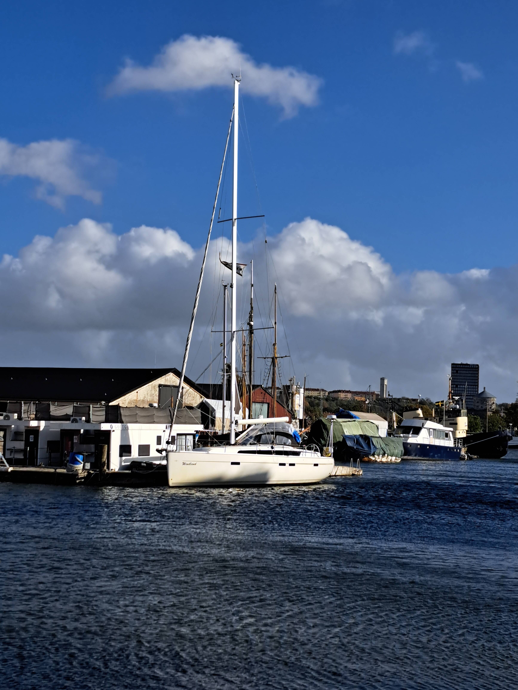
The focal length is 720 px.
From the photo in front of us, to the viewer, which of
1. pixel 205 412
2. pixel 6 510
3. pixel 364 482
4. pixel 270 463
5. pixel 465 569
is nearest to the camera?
pixel 465 569

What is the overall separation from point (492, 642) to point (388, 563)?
26.3 ft

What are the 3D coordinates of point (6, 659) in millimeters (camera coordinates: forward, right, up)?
(14102, -4918, -6120)

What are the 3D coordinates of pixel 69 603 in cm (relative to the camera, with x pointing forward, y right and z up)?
(1805, -472, -643)

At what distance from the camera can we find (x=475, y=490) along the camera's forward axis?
175 ft

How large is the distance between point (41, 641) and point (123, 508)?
65.5 ft

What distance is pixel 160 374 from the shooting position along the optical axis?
75062 millimetres

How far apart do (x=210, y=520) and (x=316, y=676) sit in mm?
18330

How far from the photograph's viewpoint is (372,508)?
3981 cm

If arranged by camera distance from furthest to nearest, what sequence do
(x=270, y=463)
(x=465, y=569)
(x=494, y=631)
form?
1. (x=270, y=463)
2. (x=465, y=569)
3. (x=494, y=631)

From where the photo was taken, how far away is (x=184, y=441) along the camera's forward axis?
46531mm

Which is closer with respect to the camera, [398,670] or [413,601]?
[398,670]

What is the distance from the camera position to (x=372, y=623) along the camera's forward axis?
17094mm

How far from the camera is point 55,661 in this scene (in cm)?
1401

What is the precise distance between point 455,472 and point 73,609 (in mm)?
63567

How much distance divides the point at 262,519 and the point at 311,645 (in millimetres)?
17569

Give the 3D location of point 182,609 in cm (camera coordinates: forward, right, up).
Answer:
(1778, -188, -650)

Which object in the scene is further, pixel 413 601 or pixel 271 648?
pixel 413 601

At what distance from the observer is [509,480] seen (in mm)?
66188

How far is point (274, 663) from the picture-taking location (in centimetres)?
1420

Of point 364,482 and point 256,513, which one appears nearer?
point 256,513

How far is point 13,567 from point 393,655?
12.0 metres

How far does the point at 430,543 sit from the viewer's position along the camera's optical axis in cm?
2817
